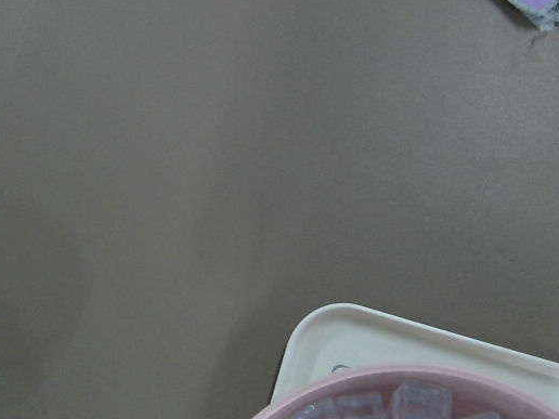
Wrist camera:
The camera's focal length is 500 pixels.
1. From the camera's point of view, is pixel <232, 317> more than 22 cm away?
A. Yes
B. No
A
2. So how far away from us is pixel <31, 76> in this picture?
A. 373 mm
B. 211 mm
A
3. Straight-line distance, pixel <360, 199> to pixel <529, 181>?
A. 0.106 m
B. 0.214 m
A
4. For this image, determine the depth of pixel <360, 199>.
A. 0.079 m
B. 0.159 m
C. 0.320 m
C
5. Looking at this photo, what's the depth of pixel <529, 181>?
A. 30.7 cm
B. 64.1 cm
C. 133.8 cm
A
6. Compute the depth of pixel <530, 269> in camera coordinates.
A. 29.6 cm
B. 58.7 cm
A
